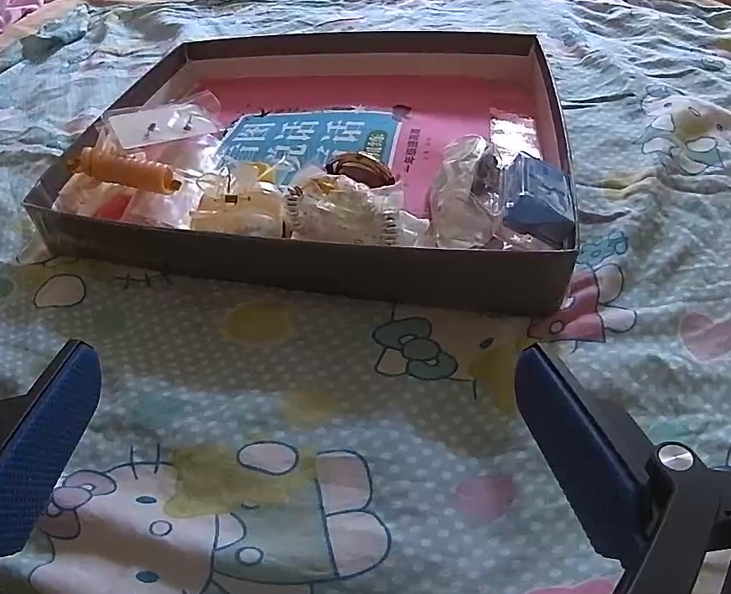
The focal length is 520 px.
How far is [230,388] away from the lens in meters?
0.212

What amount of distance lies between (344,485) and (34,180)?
325mm

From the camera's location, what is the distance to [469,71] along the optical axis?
36.1 cm

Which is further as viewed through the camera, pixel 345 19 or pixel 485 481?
pixel 345 19

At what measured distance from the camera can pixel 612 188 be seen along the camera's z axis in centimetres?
27.0

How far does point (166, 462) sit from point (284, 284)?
0.331 ft

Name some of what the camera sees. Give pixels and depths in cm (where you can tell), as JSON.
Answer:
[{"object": "small blue box", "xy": [539, 191], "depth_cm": 20.9}, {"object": "amber coiled hair tie", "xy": [132, 170]}, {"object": "shallow dark cardboard tray", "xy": [304, 266], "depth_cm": 23.0}]

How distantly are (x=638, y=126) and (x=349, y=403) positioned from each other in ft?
0.866

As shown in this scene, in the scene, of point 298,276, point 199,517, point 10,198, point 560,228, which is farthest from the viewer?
point 10,198

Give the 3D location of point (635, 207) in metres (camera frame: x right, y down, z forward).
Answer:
(0.149, -0.042, 0.251)

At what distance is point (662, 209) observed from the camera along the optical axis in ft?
0.824

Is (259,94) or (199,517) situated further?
(259,94)

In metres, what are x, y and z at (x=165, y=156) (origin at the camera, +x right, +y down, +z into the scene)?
(-0.121, -0.083, 0.286)

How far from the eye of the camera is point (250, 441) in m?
0.192

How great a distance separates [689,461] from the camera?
0.228 feet

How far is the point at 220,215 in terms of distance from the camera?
0.771ft

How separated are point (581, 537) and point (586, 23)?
46.5cm

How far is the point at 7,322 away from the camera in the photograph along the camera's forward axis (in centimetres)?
23.7
